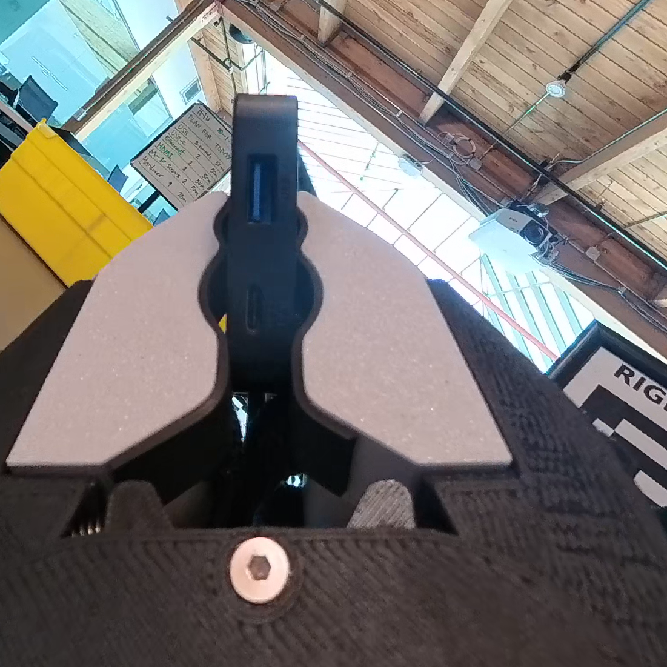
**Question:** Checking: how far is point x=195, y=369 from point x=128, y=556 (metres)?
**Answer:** 0.029 metres.

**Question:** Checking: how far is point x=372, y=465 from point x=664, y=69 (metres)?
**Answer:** 3.709 metres.

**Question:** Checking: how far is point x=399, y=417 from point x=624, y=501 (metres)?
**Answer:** 0.027 metres.

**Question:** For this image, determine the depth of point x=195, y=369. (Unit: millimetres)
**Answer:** 76 millimetres.

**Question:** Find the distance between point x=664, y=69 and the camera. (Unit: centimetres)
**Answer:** 286.9 centimetres.

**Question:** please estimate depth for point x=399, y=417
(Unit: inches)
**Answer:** 2.9 inches.

